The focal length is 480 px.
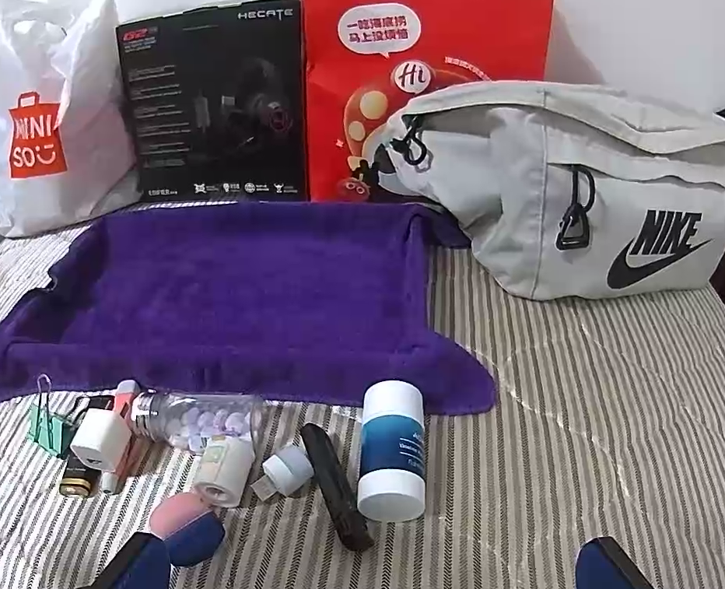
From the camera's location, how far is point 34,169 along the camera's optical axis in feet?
1.48

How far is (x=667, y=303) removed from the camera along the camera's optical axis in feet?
1.35

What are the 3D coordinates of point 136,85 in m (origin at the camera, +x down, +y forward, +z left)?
(-0.250, 0.467, 0.251)

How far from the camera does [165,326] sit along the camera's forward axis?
0.36m

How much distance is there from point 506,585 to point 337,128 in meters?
0.42

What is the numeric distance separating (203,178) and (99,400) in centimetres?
31.4

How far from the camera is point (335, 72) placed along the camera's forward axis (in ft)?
1.42

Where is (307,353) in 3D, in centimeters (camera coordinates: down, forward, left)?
(3.6, 29.1, 3.4)

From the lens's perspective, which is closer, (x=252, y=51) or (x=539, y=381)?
(x=539, y=381)

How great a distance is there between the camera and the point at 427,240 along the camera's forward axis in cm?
45.6

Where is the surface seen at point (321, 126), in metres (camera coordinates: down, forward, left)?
(-0.174, 0.471, 0.041)

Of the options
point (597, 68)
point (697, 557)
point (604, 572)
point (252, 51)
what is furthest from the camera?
point (597, 68)

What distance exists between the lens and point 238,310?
0.38 meters

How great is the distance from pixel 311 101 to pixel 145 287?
0.788ft

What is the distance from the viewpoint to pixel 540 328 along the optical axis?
0.37 metres

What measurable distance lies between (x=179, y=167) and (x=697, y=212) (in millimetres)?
548

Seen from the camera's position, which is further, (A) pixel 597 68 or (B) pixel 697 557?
(A) pixel 597 68

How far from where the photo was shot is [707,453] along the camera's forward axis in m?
0.27

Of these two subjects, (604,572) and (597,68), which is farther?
(597,68)

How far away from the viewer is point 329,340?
0.35 m

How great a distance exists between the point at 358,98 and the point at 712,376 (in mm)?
412

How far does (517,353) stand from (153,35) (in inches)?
18.98

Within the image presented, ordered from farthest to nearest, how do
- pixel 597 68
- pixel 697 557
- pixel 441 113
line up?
pixel 597 68 > pixel 441 113 > pixel 697 557
